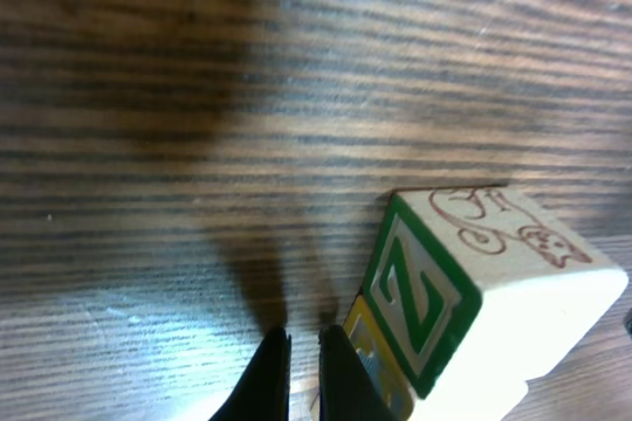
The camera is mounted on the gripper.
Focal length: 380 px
**Does the block @ (492, 287) measure wider than 7.7 centimeters across? Yes or no?**
No

**Guess how far the block @ (492, 287) is from the lens. I need it in centimetres. Just the number.**
6

